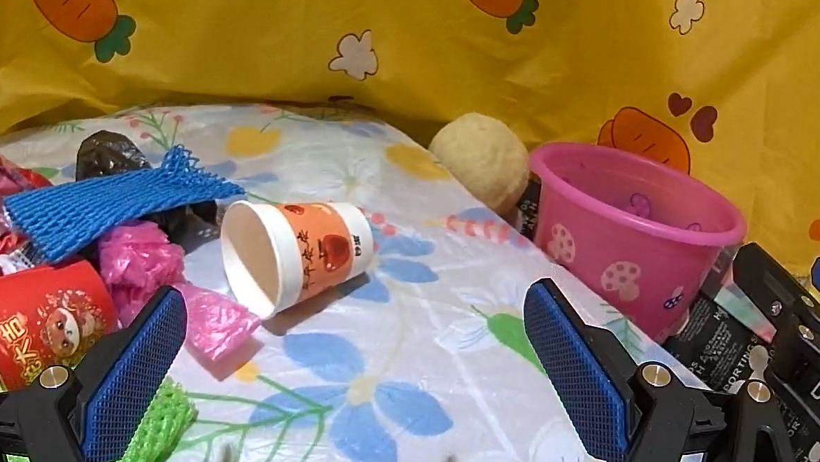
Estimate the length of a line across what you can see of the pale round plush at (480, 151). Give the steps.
Actual size ~ 13.3 cm
Edges: (450, 122), (522, 192)
Apparent size = sqrt((522 - 450)**2 + (192 - 122)**2) = 100 px
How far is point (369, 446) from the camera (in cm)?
18.0
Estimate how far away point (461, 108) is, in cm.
62.8
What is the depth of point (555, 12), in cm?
59.4
